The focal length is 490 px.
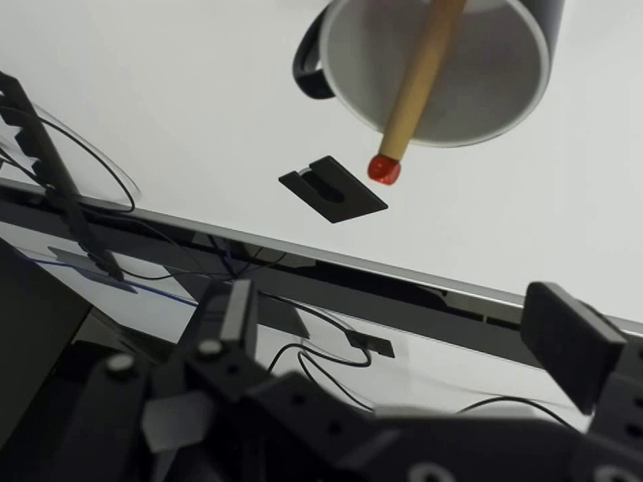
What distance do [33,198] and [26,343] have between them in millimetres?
554

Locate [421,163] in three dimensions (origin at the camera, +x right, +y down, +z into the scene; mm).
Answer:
(75, -59, 376)

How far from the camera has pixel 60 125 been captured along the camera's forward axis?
52.3cm

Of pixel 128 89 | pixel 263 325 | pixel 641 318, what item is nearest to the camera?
pixel 128 89

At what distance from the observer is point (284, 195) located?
1.584 feet

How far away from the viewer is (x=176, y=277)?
2.743 ft

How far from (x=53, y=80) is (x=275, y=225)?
26.0 cm

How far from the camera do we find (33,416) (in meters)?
0.85

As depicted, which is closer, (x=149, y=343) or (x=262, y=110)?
(x=262, y=110)

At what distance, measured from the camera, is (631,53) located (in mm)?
252

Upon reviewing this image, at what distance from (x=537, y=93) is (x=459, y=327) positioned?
0.49 meters

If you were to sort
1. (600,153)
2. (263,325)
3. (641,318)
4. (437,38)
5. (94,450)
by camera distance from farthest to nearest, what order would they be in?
(263,325)
(641,318)
(600,153)
(437,38)
(94,450)

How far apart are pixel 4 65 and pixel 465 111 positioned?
45.7cm

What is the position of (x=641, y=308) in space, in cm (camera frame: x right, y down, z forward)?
(27.7, 5.9, 44.2)

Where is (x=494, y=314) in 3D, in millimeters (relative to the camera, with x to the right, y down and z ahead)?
(200, 86, 581)

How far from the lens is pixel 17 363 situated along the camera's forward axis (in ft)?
4.13

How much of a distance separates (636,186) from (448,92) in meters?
0.18

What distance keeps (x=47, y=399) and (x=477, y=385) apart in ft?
2.43

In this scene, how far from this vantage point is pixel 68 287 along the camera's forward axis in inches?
53.53

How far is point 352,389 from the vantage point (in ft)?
3.61

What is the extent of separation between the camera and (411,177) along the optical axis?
0.39 m

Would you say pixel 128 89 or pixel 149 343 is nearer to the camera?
pixel 128 89

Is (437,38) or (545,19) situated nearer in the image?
(545,19)
